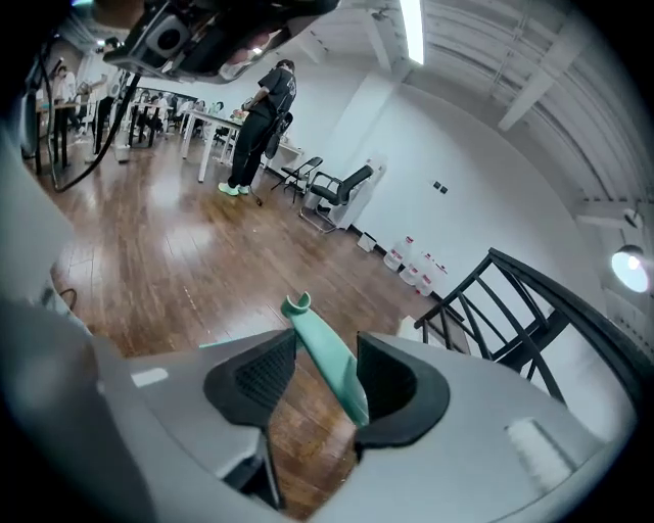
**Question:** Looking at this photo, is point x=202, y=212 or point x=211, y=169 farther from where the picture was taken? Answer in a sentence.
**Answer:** From the camera's viewpoint, the farther of point x=202, y=212 and point x=211, y=169 is point x=211, y=169.

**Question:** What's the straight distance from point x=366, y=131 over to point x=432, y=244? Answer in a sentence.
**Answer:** The estimated distance from point x=432, y=244 to point x=366, y=131 is 1.95 m.

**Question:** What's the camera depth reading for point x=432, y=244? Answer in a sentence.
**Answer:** Point x=432, y=244 appears at a camera distance of 1.95 m.

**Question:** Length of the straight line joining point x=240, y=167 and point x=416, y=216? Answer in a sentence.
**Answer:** In the real scene, point x=240, y=167 and point x=416, y=216 are separated by 2.30 m, point to point.

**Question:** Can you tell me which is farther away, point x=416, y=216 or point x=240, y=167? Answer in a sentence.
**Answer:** Of point x=416, y=216 and point x=240, y=167, the one sitting further away is point x=416, y=216.

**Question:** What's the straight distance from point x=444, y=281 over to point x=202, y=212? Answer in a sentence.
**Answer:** Point x=444, y=281 and point x=202, y=212 are 3.00 m apart.

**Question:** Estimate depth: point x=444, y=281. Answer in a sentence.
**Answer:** The camera sees point x=444, y=281 at a depth of 1.97 m.

